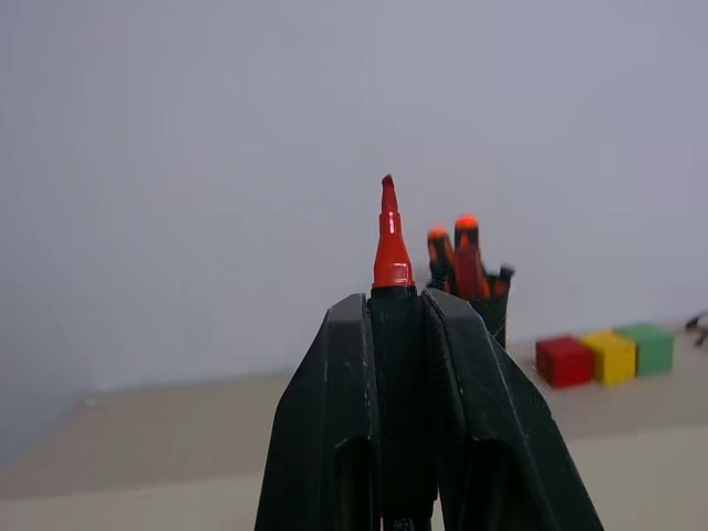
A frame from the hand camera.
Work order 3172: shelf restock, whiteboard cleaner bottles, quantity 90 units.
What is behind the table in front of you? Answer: There is a plain, pale wall behind the table.
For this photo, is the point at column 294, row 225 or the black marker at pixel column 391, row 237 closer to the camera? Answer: The black marker at pixel column 391, row 237, I think.
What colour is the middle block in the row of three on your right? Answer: The middle block is yellow.
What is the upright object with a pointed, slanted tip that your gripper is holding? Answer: It is an uncapped marker.
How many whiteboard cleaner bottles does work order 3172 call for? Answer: Work order 3172 calls for 90 units.
